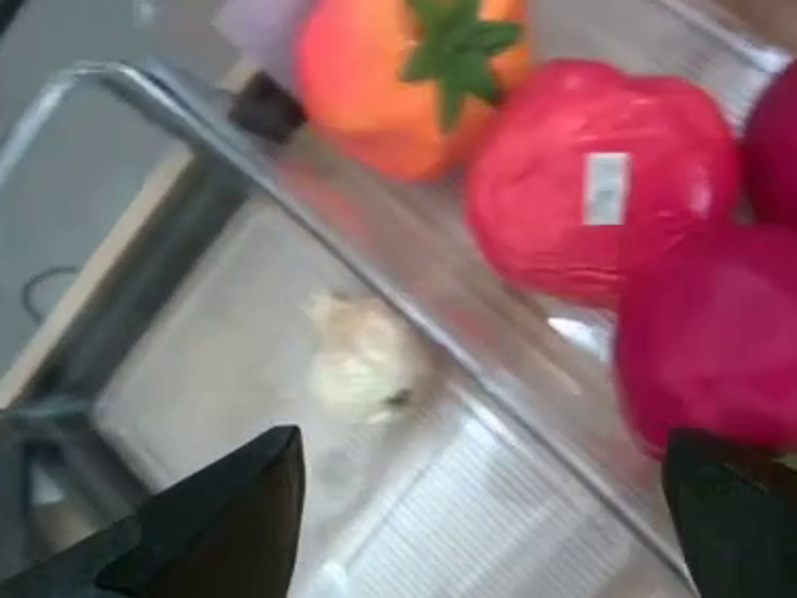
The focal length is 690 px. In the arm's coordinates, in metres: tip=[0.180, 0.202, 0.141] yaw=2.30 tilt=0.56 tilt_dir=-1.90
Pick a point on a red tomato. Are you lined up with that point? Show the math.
Red tomato: pixel (605, 164)
Where the gripper would land: (569, 447)
Gap right in the image ≈ 0.018 m
Gap up in the image ≈ 0.078 m
Image right, in the arm's axes = (cos(yaw), sin(yaw)) = (cos(2.30), sin(2.30)) = (-0.666, 0.746)
Image up, in the arm's axes = (-sin(yaw), cos(yaw)) = (-0.746, -0.666)
Move = gap right · image right + gap up · image up = 0.018 · (-0.666, 0.746) + 0.078 · (-0.746, -0.666) = (-0.070, -0.039) m
New position = tip + move = (0.180, 0.202) + (-0.070, -0.039) = (0.110, 0.163) m
Distance to move = √((-0.070)² + (-0.039)²) = 0.080 m
Lined up (within 0.02 m)? 0.080 ≥ 0.02, so no
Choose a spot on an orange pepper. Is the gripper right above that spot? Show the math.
Orange pepper: pixel (410, 49)
Where the gripper would land: (569, 447)
Gap right in the image ≈ -0.036 m
Gap up in the image ≈ 0.118 m
Image right, in the arm's axes = (cos(yaw), sin(yaw)) = (cos(2.30), sin(2.30)) = (-0.666, 0.746)
Image up, in the arm's axes = (-sin(yaw), cos(yaw)) = (-0.746, -0.666)
Move = gap right · image right + gap up · image up = -0.036 · (-0.666, 0.746) + 0.118 · (-0.746, -0.666) = (-0.064, -0.105) m
New position = tip + move = (0.180, 0.202) + (-0.064, -0.105) = (0.116, 0.097) m
Distance to move = √((-0.064)² + (-0.105)²) = 0.123 m
Lined up (within 0.02 m)? 0.123 ≥ 0.02, so no
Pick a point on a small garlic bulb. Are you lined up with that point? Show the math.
Small garlic bulb: pixel (367, 365)
Where the gripper would land: (569, 447)
Gap right in the image ≈ -0.063 m
Gap up in the image ≈ 0.028 m
Image right, in the arm's axes = (cos(yaw), sin(yaw)) = (cos(2.30), sin(2.30)) = (-0.666, 0.746)
Image up, in the arm's axes = (-sin(yaw), cos(yaw)) = (-0.746, -0.666)
Move = gap right · image right + gap up · image up = -0.063 · (-0.666, 0.746) + 0.028 · (-0.746, -0.666) = (0.021, -0.066) m
New position = tip + move = (0.180, 0.202) + (0.021, -0.066) = (0.201, 0.136) m
Distance to move = √(0.021² + (-0.066)²) = 0.069 m
Lined up (within 0.02 m)? 0.069 ≥ 0.02, so no
